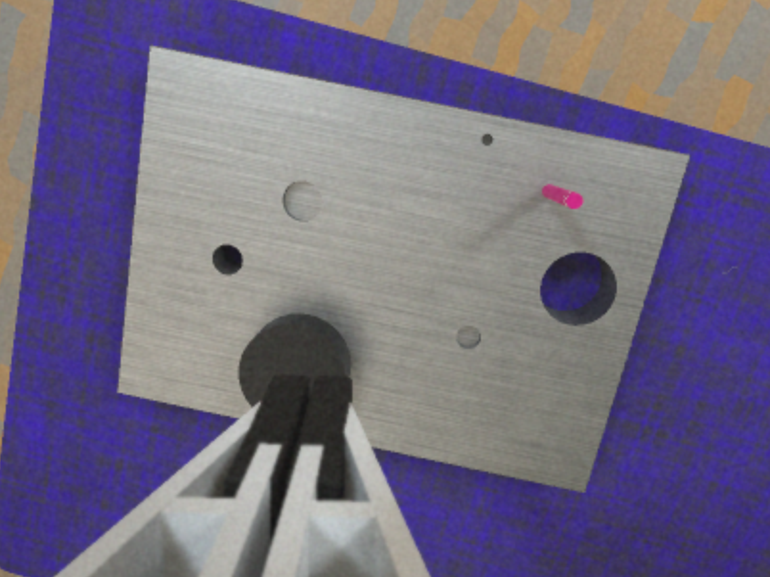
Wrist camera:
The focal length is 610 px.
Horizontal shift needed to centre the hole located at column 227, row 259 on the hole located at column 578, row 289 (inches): 5.8
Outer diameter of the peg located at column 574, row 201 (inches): 0.2
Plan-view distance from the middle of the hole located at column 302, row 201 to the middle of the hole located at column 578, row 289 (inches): 4.7
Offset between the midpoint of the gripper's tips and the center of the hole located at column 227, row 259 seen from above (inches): 2.6
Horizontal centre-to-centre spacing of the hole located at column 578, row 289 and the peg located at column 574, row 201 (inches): 1.7
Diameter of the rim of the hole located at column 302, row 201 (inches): 0.7
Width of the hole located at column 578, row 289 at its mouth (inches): 1.2
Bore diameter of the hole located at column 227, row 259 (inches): 0.5
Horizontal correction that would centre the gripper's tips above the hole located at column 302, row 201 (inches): 1.7
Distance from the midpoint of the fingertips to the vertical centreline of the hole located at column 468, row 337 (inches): 1.9
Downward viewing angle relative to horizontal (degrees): 76
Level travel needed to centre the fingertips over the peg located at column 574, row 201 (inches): 3.0
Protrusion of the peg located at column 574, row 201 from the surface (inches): 1.8
